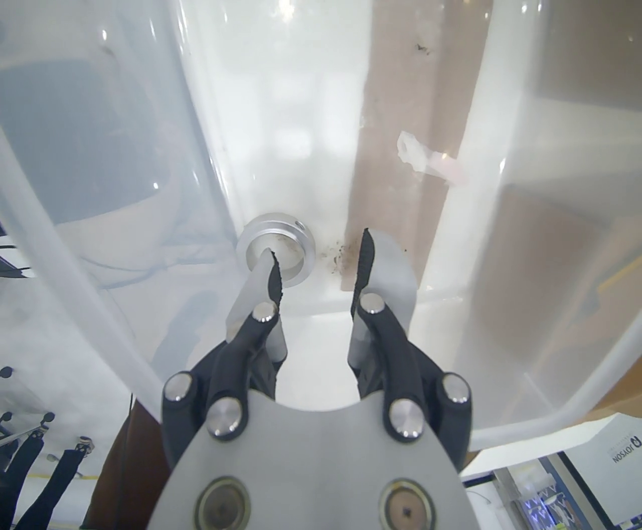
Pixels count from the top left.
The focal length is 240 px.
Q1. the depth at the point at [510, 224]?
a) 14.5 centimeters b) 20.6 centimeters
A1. a

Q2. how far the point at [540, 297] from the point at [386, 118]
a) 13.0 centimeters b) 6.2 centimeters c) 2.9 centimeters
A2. a

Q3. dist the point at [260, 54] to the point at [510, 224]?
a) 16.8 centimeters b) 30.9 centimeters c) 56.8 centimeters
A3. a

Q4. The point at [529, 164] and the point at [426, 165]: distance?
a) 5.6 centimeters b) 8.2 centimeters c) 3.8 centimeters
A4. a

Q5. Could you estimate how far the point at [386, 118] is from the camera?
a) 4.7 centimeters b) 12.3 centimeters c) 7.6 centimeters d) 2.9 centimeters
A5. b

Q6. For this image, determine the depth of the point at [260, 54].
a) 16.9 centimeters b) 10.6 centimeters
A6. b

